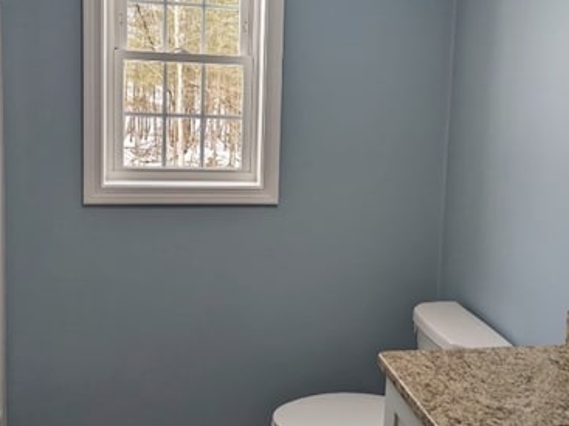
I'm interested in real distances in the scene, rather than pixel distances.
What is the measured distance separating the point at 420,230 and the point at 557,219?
0.83m

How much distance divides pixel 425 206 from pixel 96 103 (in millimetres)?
1333

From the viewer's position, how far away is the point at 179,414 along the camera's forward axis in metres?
2.64

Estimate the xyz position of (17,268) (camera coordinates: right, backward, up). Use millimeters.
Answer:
(-961, -2434, -198)

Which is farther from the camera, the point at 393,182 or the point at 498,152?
the point at 393,182

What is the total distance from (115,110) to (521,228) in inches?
59.3

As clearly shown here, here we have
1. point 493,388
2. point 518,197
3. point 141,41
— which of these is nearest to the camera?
point 493,388

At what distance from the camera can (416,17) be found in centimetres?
251

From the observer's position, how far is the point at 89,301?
2.50 meters

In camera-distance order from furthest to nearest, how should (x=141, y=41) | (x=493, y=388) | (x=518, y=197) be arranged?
(x=141, y=41), (x=518, y=197), (x=493, y=388)

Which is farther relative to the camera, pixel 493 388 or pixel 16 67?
pixel 16 67

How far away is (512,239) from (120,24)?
1595 mm

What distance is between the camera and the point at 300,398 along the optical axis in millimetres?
2611

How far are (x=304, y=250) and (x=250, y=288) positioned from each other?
26cm

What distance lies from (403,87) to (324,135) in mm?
370

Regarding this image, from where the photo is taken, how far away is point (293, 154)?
8.31ft

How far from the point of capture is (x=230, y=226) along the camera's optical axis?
100 inches

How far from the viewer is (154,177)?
8.31 feet

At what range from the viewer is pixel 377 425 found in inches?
86.4

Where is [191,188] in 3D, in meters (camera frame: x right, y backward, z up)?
(-0.35, -2.48, 0.10)

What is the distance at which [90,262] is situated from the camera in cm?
247

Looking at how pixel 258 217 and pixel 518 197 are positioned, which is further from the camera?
pixel 258 217

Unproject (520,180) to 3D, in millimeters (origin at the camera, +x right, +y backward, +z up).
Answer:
(756, -2070, 105)
